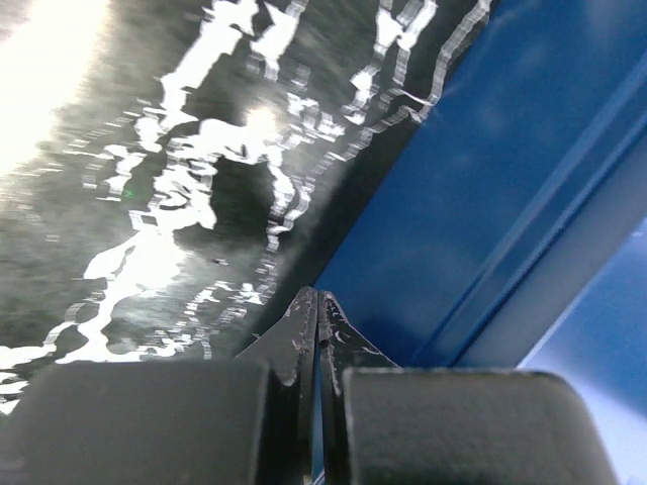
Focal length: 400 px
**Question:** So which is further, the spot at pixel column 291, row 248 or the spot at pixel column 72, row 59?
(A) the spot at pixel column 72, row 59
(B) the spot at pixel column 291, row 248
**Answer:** B

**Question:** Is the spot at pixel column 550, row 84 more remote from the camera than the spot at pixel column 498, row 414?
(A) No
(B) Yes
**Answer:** B

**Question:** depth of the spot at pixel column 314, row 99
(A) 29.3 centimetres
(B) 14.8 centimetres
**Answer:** B

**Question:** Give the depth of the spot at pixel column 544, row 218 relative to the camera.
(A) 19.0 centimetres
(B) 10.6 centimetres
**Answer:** B

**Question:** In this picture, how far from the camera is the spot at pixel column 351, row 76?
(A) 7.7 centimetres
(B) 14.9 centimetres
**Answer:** B

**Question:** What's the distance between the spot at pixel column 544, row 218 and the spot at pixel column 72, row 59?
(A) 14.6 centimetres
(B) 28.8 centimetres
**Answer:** A

